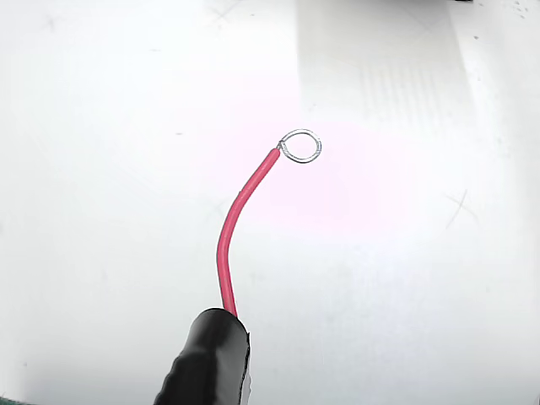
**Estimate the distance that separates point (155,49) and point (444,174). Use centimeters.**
I'd say 16.4 cm.

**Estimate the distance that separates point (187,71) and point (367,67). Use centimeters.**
I'd say 9.3 cm.

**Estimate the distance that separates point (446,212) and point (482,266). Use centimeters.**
I'd say 3.1 cm.

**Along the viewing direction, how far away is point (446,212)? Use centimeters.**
Around 25.9 cm.

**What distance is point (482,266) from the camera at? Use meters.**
That's 0.248 m.

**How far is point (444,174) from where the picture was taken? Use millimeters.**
Depth: 268 mm.

